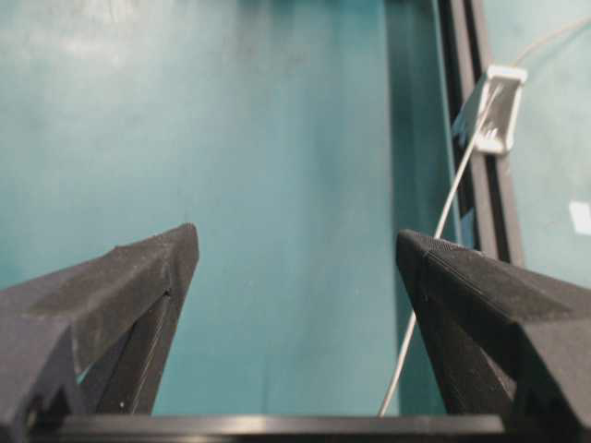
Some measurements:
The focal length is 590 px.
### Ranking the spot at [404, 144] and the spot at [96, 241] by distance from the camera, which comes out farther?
The spot at [404, 144]

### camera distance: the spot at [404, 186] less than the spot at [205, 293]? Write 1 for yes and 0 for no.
0

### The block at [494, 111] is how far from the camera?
281 millimetres

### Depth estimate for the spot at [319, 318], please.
259 millimetres

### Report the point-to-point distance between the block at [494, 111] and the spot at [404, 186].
57 millimetres

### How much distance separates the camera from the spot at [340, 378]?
247 millimetres

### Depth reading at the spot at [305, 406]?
239 millimetres

